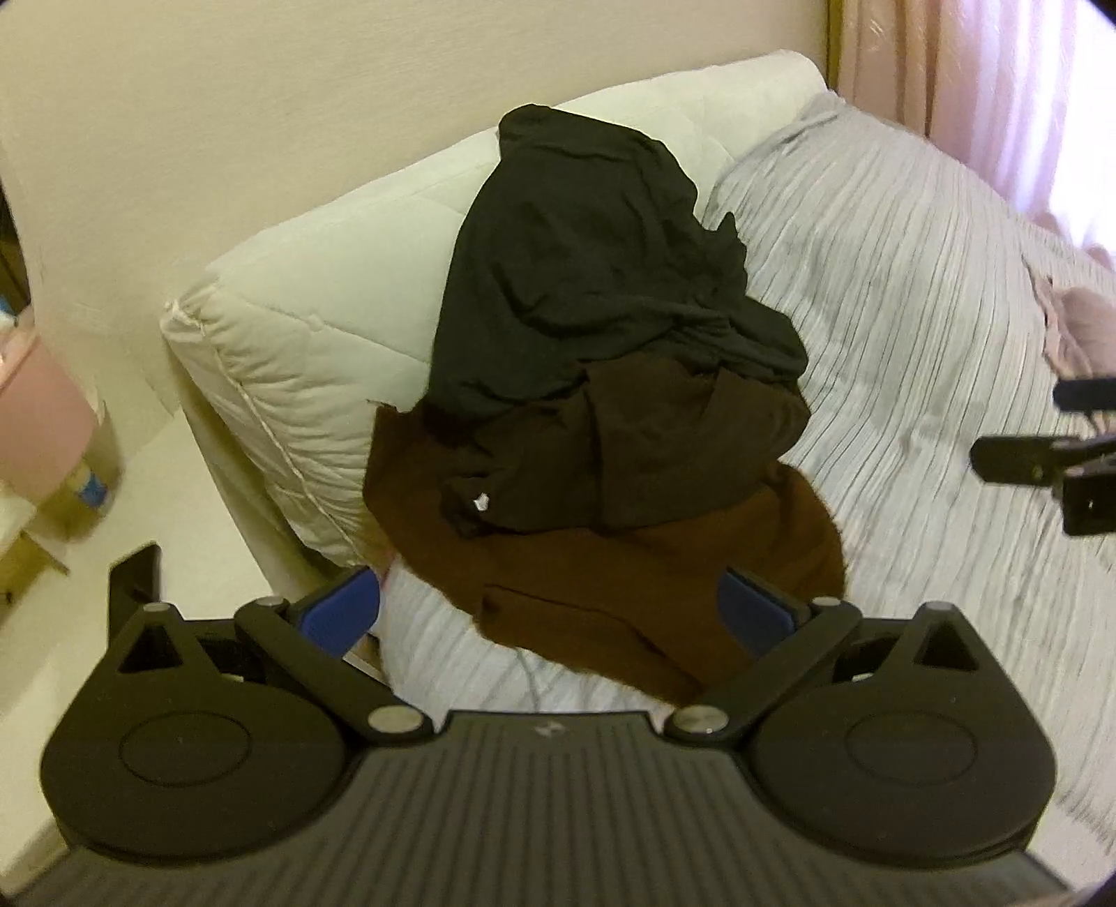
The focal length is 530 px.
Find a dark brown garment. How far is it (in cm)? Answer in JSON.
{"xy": [653, 442], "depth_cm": 44.9}
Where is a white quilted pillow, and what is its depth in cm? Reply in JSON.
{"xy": [312, 326], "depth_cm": 42.6}
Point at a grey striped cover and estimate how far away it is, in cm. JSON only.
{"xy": [889, 253], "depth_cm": 53.0}
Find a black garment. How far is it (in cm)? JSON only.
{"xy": [583, 256], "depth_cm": 53.2}
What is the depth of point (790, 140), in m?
0.730
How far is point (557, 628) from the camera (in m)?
0.381
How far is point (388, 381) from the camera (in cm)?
47.4
